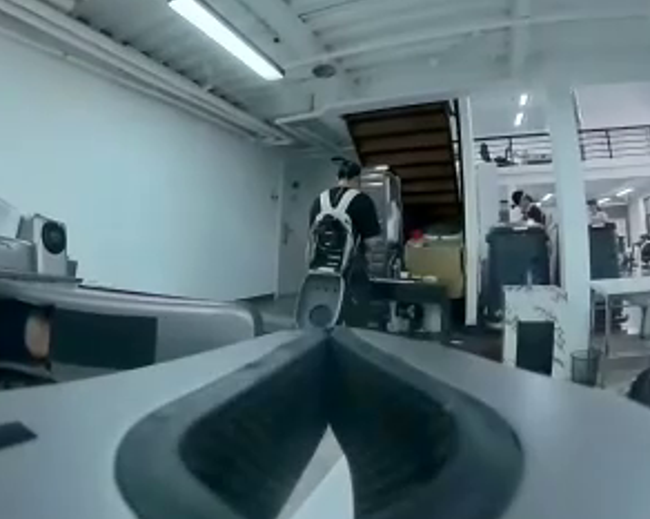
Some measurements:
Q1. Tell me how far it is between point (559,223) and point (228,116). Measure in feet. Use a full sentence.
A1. The actual distance between point (559,223) and point (228,116) is close to 11.2 feet.

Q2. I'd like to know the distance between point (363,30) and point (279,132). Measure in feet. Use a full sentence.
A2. The distance from point (363,30) to point (279,132) is 6.6 feet.

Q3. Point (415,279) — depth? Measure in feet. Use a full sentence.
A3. Point (415,279) is at a depth of 9.7 feet.

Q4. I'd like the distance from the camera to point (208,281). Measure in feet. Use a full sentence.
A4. The image puts point (208,281) at a depth of 12.4 feet.

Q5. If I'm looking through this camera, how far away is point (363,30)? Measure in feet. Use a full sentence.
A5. The estimated depth of point (363,30) from the camera is 7.4 feet.

